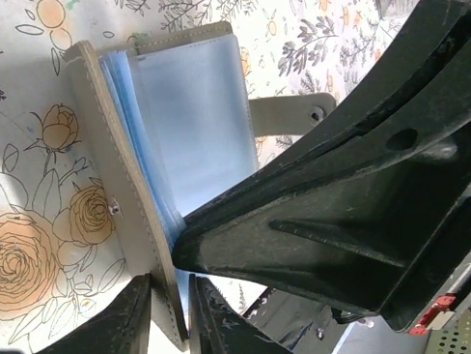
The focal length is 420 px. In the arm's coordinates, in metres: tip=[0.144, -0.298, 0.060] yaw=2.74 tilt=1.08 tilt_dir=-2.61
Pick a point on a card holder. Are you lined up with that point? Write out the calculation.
Card holder: pixel (170, 125)
Where the gripper would land if lowered straight down: (85, 269)
Error right in the image ≈ 0.036 m
Error up in the image ≈ 0.065 m
Image right, in the arm's axes = (cos(yaw), sin(yaw)) = (cos(2.74), sin(2.74)) = (-0.920, 0.391)
Image up, in the arm's axes = (-sin(yaw), cos(yaw)) = (-0.391, -0.920)
Move = error right × image right + error up × image up = 0.036 × (-0.920, 0.391) + 0.065 × (-0.391, -0.920) = (-0.059, -0.046) m
Target = tip + move = (0.144, -0.298) + (-0.059, -0.046) = (0.085, -0.344) m
Distance to move = √((-0.059)² + (-0.046)²) = 0.075 m
Lined up (within 0.02 m)? 0.075 ≥ 0.02, so no
